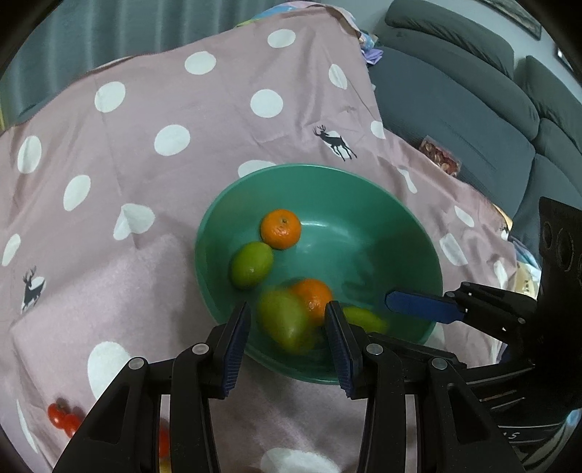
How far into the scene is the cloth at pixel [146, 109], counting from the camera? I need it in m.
The depth is 0.295 m.
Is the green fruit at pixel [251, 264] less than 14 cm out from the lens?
no
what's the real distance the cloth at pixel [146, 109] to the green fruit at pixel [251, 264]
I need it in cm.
About 37.3 cm, straight-line.
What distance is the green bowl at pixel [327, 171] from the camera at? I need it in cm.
I'd estimate 22.7 cm.
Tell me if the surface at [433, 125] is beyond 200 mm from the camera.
yes
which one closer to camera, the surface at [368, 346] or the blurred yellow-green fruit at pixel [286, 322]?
The surface at [368, 346] is in front.
